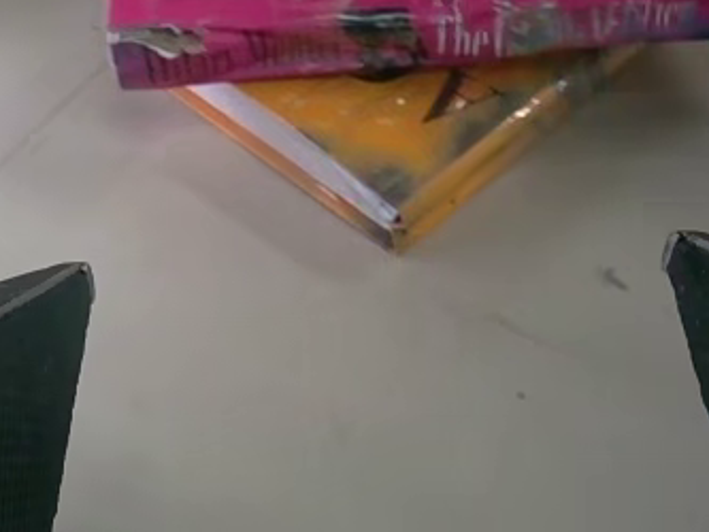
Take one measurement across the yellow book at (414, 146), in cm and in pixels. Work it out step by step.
Actual size ≈ 5.0 cm
Endpoints: (408, 74), (423, 238)
Size in pixels = √((423 − 408)² + (238 − 74)²) = 165 px
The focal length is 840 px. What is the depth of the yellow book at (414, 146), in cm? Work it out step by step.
Distance from the camera = focal length × actual size / size in pixels = 840 × 5.0 / 165 = 25.5 cm
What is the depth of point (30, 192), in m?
0.262
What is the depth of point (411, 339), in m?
0.220
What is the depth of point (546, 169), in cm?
25.9
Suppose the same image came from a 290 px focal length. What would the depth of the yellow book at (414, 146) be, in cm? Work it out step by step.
Distance from the camera = focal length × actual size / size in pixels = 290 × 5.0 / 165 = 8.8 cm
